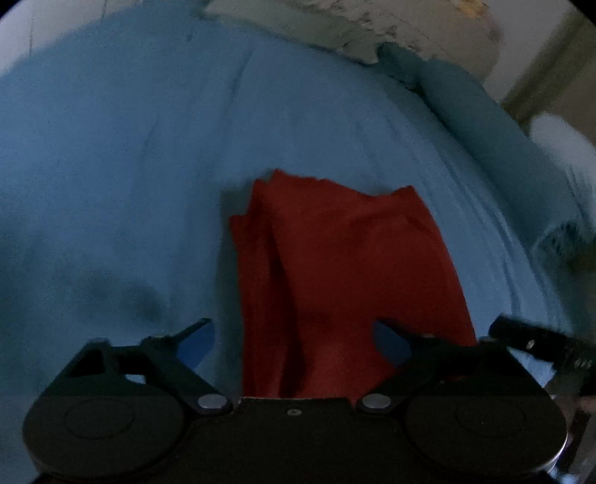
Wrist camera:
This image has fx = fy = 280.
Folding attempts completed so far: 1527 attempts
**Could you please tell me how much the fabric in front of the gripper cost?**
I'm sorry, but I can't tell its price from a photo.

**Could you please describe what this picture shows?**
A black gripper is positioned over a bed with a blue sheet, on which a piece of folded red fabric is lying, with pillows or bedding further back.

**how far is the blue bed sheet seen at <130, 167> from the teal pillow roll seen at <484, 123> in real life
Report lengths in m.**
Around 0.928 m

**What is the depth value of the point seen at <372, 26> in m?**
Around 0.974 m

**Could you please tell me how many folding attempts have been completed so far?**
1527 attempts

